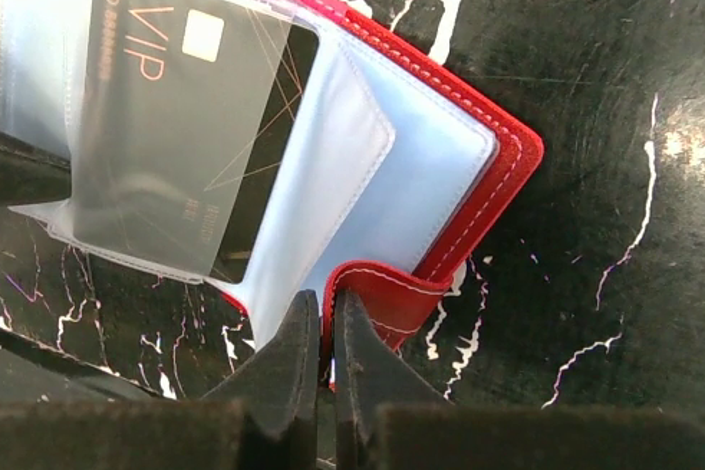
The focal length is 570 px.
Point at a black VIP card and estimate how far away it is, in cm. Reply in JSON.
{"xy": [195, 75], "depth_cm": 14.2}
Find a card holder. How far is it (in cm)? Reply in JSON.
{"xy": [402, 164], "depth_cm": 14.1}
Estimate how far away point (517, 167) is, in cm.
13.1
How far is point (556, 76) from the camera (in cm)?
12.5
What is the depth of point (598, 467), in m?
0.031
